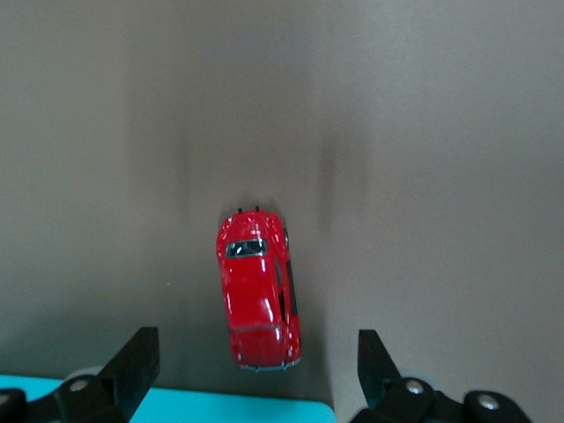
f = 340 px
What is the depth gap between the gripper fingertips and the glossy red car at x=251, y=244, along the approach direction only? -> 15 millimeters
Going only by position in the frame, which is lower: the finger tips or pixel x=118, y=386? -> pixel x=118, y=386
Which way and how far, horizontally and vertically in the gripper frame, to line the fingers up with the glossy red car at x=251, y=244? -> left: 6 millimeters; up: 42 millimeters
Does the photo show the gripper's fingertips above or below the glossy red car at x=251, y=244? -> below
